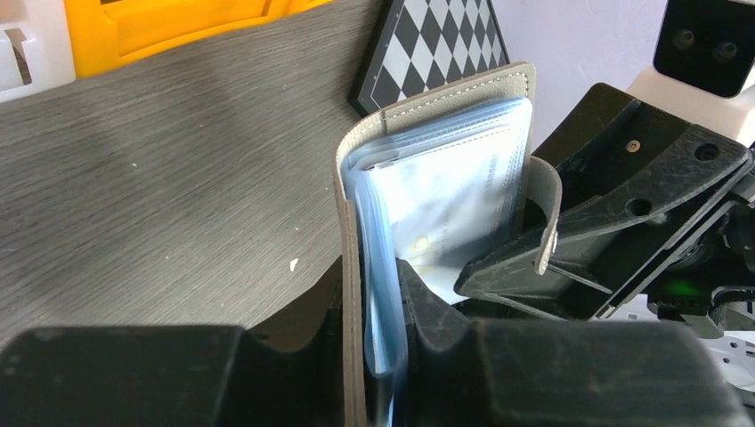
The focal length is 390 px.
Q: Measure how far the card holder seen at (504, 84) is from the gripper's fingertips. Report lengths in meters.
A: 0.081
